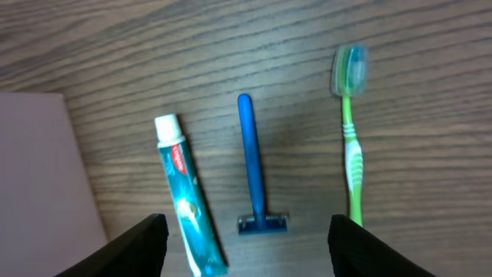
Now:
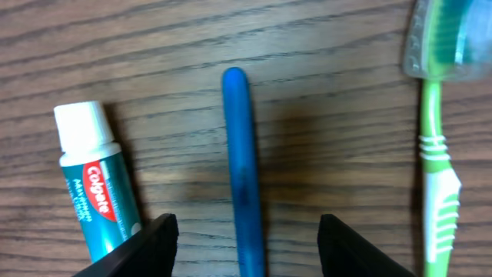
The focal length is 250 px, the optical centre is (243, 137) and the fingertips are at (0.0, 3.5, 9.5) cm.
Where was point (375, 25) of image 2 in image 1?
[315, 67]
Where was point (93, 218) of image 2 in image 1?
[175, 173]
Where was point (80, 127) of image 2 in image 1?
[167, 127]
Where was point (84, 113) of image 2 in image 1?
[169, 120]
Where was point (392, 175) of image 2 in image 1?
[331, 146]
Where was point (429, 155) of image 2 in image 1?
[346, 134]
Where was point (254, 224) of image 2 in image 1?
[257, 174]
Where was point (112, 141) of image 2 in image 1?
[181, 134]
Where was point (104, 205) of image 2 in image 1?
[181, 166]
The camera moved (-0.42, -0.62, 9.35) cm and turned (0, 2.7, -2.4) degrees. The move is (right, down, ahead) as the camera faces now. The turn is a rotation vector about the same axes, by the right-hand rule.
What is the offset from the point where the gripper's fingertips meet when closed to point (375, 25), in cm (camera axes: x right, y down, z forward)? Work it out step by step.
In image 1: (315, 67)
Lens distortion: small
With the camera's turn undone = (315, 67) rotated by (0, -2.7, 2.4) degrees = (305, 71)
Shift in x = 305 - 375 = -70 px
Pixels from centre = 305 - 243 = 62 px
Depth = (focal length · move right - pixels from centre · move ahead) / shift = (250 · (-0.42) - 62 · 9.35) / (-70) = (-105 - 579.7) / (-70) = -684.7 / (-70) = 9.8 cm
Right of the camera = (x - centre x) · depth / focal length = (375 - 243) · 9.8 / 250 = 5.2 cm
Down from the camera = (y - centre y) · depth / focal length = (25 - 137) · 9.8 / 250 = -4.4 cm
Offset = (right, down, depth) - fingertips = (5.2, -4.4, 9.8) - (0.0, 3.5, 9.5) = (5.2, -7.9, 0.3) cm
Between the fingers? no
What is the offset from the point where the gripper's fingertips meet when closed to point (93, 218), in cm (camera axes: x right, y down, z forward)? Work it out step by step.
In image 1: (175, 173)
Lens distortion: small
With the camera's turn undone = (175, 173) rotated by (0, -2.7, 2.4) degrees = (161, 170)
Shift in x = 161 - 93 = 68 px
Pixels from centre = 161 - 243 = -82 px
Depth = (focal length · move right - pixels from centre · move ahead) / shift = (250 · (-0.42) - (-82) · 9.35) / 68 = (-105 - (-766.7)) / 68 = 661.7 / 68 = 9.7 cm
Right of the camera = (x - centre x) · depth / focal length = (93 - 243) · 9.7 / 250 = -5.8 cm
Down from the camera = (y - centre y) · depth / focal length = (218 - 137) · 9.7 / 250 = 3.1 cm
Offset = (right, down, depth) - fingertips = (-5.8, 3.1, 9.7) - (0.0, 3.5, 9.5) = (-5.8, -0.4, 0.2) cm
Between the fingers? no
